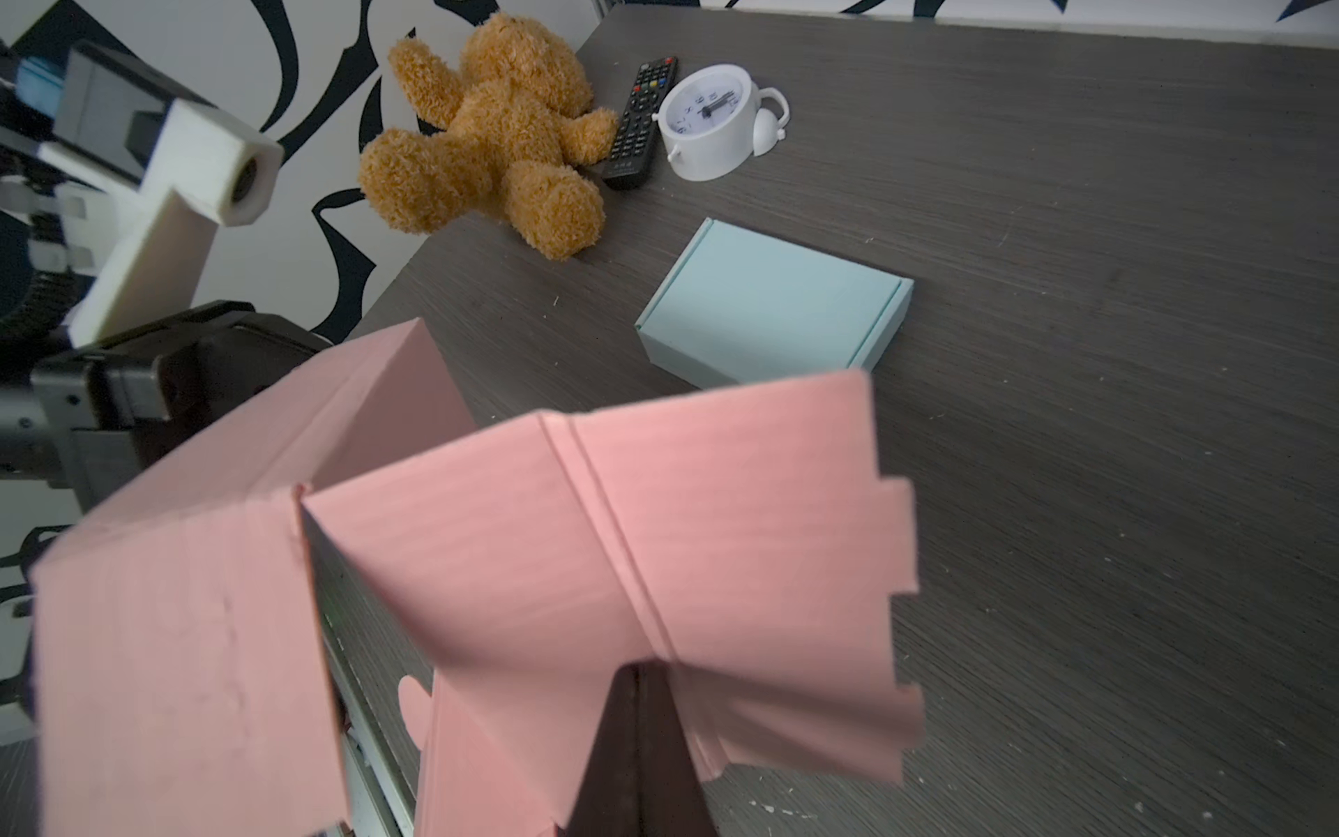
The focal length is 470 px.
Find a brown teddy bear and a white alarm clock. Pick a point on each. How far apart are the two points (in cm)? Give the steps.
Brown teddy bear: pixel (509, 109), depth ~ 45.9 cm
White alarm clock: pixel (718, 126), depth ~ 40.2 cm
Difference across the image ~ 20.2 cm
Depth difference = 45.9 - 40.2 = 5.7 cm
Straight-line distance = sqrt(difference across the image**2 + depth difference**2) = sqrt(20.2**2 + 5.7**2) = 21.0 cm
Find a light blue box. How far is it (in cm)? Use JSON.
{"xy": [760, 309], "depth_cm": 31.5}
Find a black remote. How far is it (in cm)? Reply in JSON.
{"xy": [634, 144], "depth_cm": 46.8}
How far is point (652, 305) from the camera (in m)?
0.351
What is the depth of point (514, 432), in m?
0.067
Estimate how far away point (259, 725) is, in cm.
6.9
